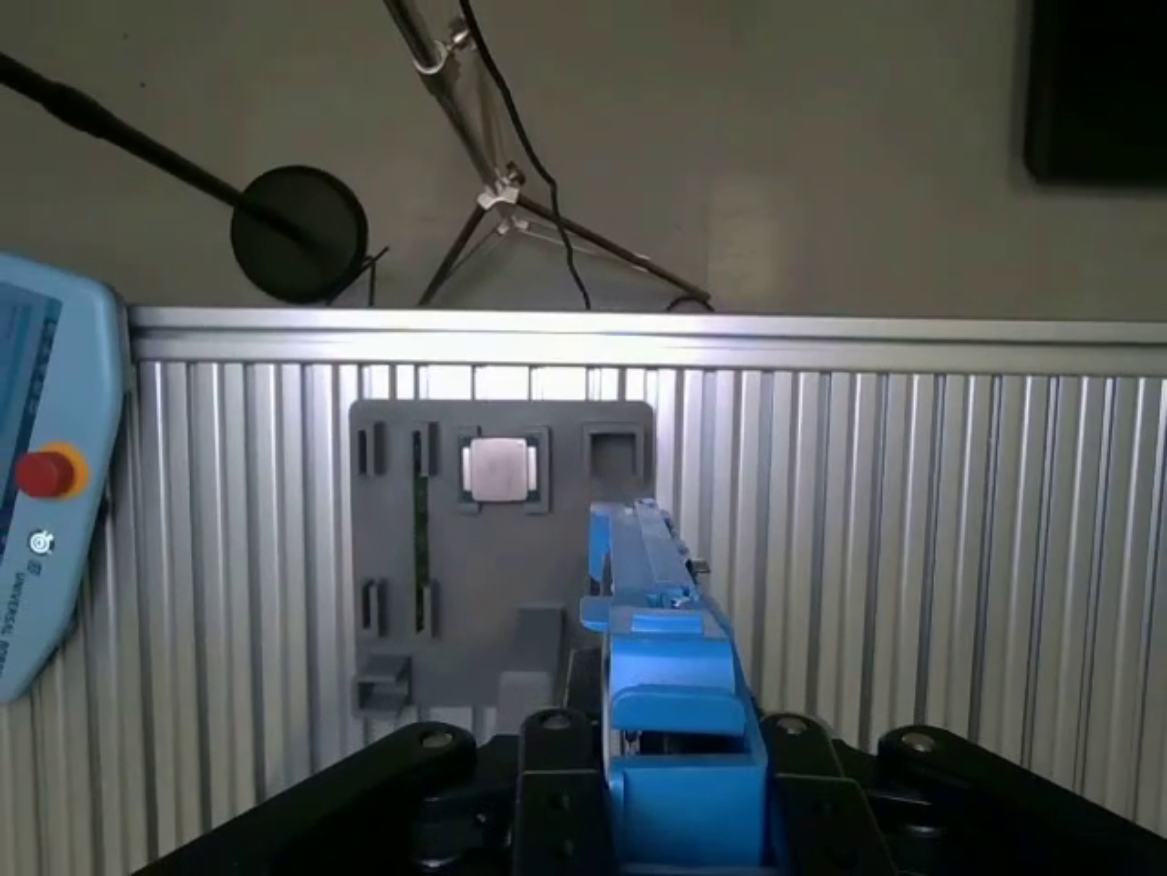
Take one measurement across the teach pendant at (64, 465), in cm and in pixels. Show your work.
Real size ≈ 24.1 cm
Edge pixels: (64, 271), (64, 636)
Size in the image = 636 - 271 = 365 px
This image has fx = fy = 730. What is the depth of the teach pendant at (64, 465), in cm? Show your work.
Distance = focal length · real size / size in the image = 730 · 24.1 / 365 = 48.2 cm
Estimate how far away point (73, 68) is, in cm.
123.4
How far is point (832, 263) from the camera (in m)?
1.278
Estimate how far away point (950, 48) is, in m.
1.267
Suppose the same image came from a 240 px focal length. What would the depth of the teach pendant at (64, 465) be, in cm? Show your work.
Distance = focal length · real size / size in the image = 240 · 24.1 / 365 = 15.8 cm
